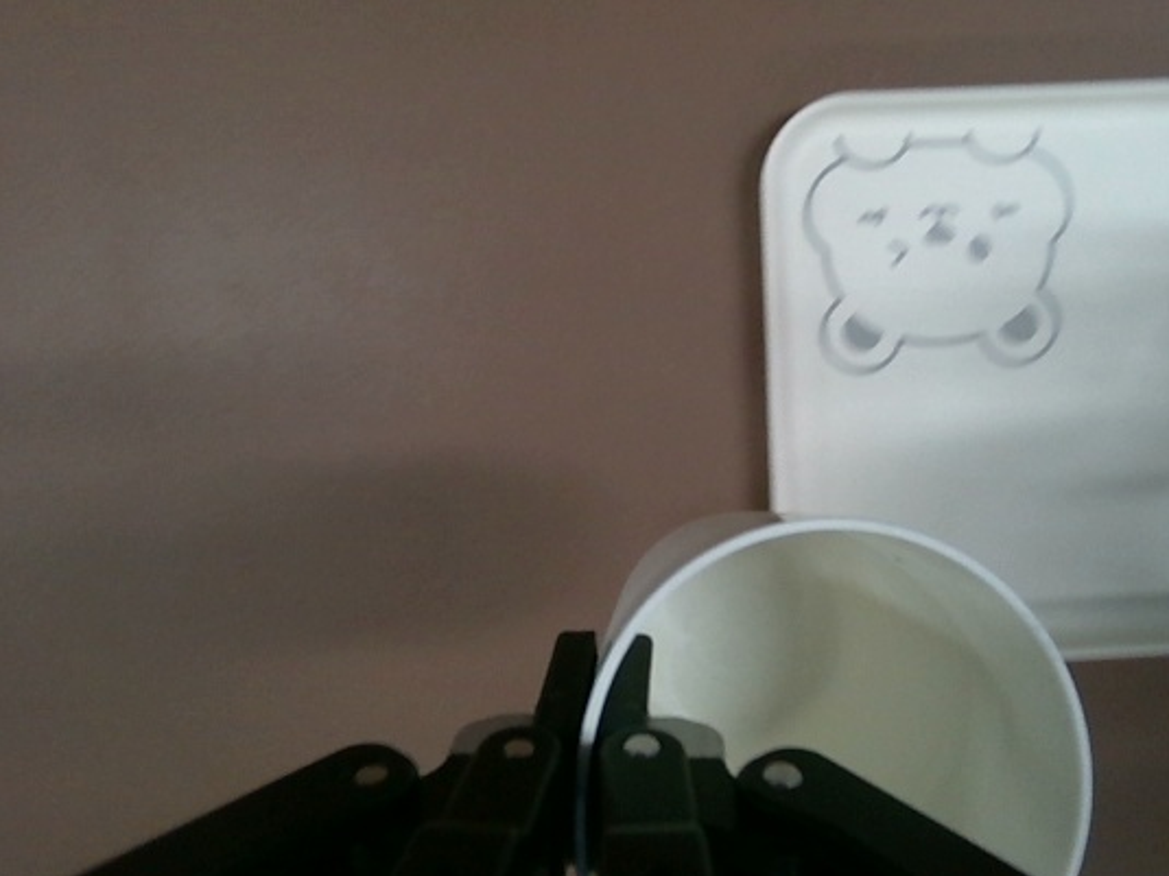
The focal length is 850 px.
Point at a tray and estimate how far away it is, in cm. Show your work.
Pixel: (1056, 304)
Opposite edges: (1051, 85), (1069, 655)
Size in pixels = √((1069 - 1051)² + (655 - 85)²) = 570 px
Physical size ≈ 22.5 cm
Distance from the camera = focal length × physical size / size in pixels = 850 × 22.5 / 570 = 33.6 cm
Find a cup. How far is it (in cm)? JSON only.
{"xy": [857, 643], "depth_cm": 20.0}
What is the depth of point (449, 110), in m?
0.319
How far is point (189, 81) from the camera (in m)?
0.317
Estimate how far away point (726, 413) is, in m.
0.333
